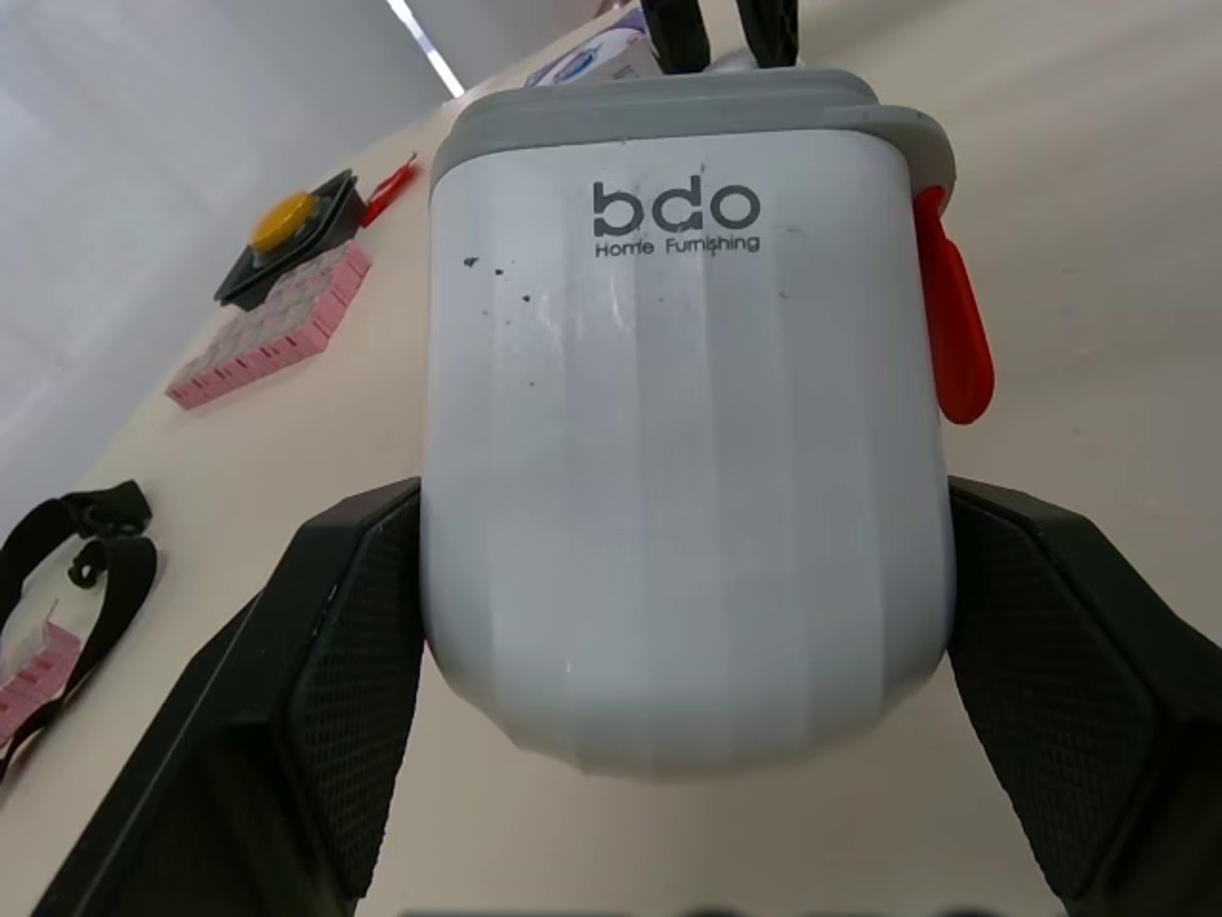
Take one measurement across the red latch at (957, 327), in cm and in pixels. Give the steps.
Actual size: about 3.1 cm
Endpoints: (937, 189), (971, 421)
Apparent size = sqrt((971 - 937)^2 + (421 - 189)^2) = 234 px
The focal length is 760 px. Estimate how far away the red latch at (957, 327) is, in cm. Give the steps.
Depth = focal length * actual size / apparent size = 760 * 3.1 / 234 = 10.1 cm
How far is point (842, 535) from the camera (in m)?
0.08
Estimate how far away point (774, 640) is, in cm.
7.3
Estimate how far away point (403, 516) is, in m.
0.09
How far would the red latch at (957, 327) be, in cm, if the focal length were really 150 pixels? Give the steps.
Depth = focal length * actual size / apparent size = 150 * 3.1 / 234 = 2.0 cm
